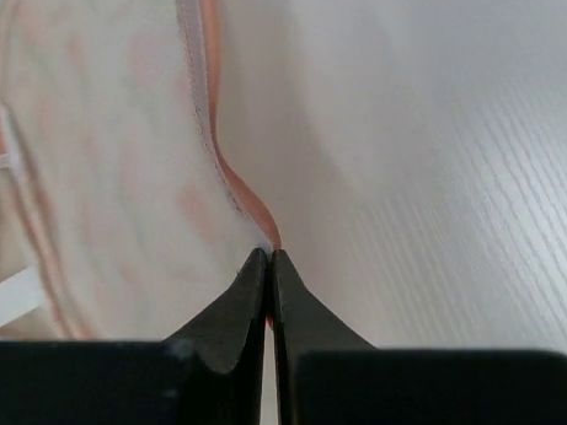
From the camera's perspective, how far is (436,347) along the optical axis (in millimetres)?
239

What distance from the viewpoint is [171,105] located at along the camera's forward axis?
0.840 ft

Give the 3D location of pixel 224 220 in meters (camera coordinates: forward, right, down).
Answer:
(0.253, -0.031, 0.004)

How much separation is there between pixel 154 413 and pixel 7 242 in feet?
0.98

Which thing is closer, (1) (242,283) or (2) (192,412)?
(2) (192,412)

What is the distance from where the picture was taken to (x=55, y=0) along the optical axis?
270 mm

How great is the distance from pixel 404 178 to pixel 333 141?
0.04 m

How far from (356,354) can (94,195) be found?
26.6 centimetres

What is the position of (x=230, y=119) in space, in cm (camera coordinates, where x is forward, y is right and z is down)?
(25.3, -2.8, -4.9)

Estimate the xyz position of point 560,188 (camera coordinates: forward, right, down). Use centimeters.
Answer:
(21.8, 12.5, -1.1)

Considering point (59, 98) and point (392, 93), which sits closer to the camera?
point (392, 93)

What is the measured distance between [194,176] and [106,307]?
94mm

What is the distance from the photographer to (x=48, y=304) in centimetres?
27.9

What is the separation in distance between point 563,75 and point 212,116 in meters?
0.17

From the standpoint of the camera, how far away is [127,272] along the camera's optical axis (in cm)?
27.1

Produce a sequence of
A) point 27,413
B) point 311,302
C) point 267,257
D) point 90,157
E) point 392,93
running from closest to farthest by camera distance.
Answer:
point 27,413 → point 311,302 → point 267,257 → point 392,93 → point 90,157

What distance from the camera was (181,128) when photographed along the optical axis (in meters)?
0.26

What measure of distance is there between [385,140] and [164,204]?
12.2 cm

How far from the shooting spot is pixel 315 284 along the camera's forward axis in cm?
24.9

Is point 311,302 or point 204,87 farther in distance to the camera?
point 204,87

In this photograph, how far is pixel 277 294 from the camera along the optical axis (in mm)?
107

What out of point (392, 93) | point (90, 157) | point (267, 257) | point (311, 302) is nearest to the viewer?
point (311, 302)

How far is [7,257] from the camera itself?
11.21 inches
